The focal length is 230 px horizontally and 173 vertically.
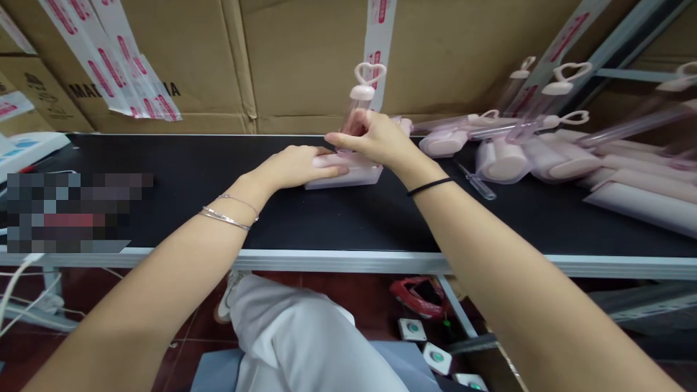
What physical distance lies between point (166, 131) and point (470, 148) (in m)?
0.646

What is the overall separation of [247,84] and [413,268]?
0.490 metres

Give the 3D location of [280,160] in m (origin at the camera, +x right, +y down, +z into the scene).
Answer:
(-0.083, -0.057, 0.261)

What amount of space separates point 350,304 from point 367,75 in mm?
966

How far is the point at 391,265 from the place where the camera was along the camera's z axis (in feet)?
0.842

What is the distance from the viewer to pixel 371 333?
87.8 cm

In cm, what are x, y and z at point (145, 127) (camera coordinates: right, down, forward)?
(-45.9, -20.7, 41.6)

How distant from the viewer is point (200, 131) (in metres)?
0.452

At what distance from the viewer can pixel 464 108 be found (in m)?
0.536

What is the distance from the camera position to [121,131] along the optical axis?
412 mm

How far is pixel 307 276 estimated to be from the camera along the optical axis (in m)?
0.975

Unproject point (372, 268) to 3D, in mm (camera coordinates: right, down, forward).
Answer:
(21, 97, 254)

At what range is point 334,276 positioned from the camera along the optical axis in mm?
999

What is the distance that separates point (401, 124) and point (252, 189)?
38.7 centimetres

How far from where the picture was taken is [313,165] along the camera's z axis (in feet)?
0.939

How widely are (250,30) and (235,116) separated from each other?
19.6 cm

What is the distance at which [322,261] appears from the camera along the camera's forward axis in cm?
23.8

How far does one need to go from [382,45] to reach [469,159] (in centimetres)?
31.3
